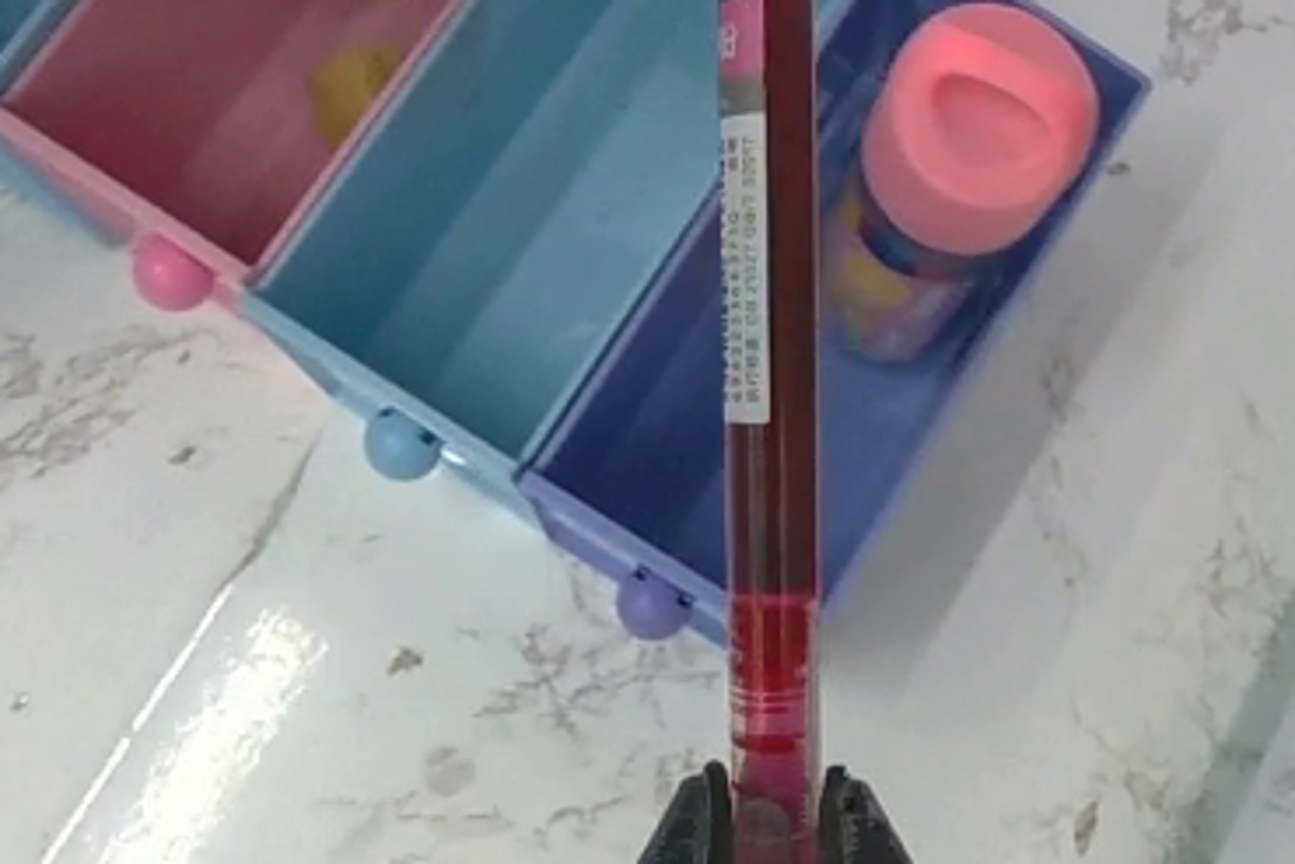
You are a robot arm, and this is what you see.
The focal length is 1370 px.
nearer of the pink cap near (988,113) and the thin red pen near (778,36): the thin red pen
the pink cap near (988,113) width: 4.1 cm
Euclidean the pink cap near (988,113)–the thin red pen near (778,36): 14.4 cm
